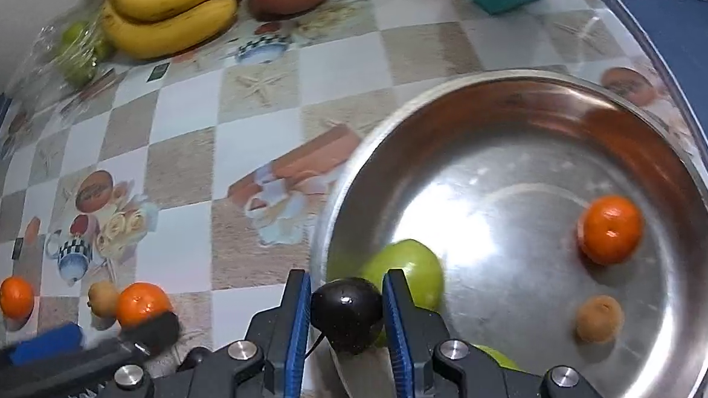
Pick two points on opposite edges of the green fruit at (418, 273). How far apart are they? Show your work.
Actual size ≈ 3.5 cm
Opposite edges: (377, 253), (444, 286)
Apparent size = sqrt((444 - 377)^2 + (286 - 253)^2) = 75 px
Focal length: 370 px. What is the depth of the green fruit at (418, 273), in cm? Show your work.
Distance = focal length * actual size / apparent size = 370 * 3.5 / 75 = 17.3 cm
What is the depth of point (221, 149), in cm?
25.5
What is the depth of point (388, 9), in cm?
28.7
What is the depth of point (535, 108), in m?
0.199
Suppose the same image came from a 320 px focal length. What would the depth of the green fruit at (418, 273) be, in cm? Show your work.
Distance = focal length * actual size / apparent size = 320 * 3.5 / 75 = 14.9 cm
